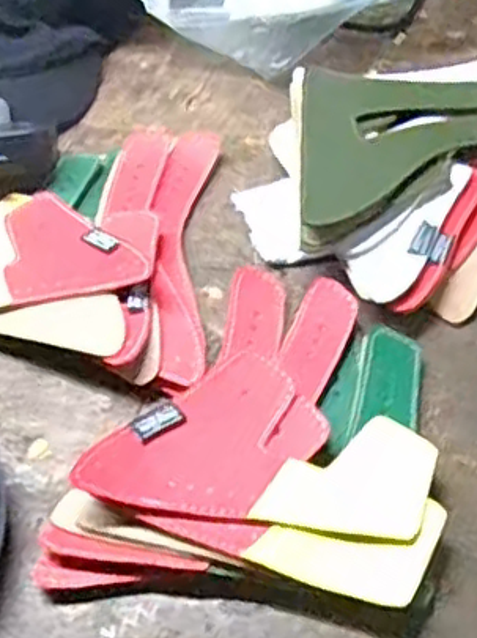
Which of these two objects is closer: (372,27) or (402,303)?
(402,303)

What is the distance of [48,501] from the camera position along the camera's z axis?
0.420m

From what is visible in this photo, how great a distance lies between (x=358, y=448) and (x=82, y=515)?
0.127 metres

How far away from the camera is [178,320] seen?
0.459 metres

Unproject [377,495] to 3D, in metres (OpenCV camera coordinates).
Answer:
(0.061, 0.077, 0.386)

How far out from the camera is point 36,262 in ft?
1.576

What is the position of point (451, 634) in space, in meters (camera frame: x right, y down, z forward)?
(0.089, 0.132, 0.370)

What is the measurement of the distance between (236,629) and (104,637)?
56 mm

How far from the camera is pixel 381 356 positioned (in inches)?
17.55

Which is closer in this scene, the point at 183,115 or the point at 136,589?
the point at 136,589

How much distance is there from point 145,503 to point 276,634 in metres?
0.078

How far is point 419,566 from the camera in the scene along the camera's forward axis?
370 mm

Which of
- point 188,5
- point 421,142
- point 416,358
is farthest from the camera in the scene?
point 188,5

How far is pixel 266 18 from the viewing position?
55.5 cm

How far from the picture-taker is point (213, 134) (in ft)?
1.834

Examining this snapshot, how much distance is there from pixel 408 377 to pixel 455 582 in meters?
0.104

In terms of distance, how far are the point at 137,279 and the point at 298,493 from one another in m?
0.145

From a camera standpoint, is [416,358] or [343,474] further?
[416,358]

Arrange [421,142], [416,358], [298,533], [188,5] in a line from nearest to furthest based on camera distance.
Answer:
[298,533] < [416,358] < [421,142] < [188,5]

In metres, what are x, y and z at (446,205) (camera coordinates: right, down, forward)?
(0.116, -0.064, 0.485)

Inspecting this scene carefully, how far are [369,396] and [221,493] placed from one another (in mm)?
91

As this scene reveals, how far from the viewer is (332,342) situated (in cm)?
44.7

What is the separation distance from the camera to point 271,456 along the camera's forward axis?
0.403 meters
